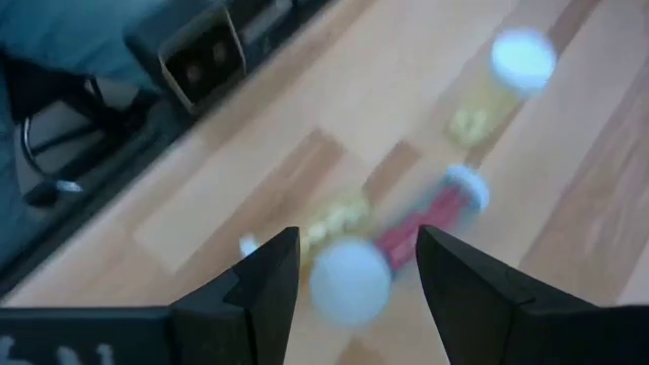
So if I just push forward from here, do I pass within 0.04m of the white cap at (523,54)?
no
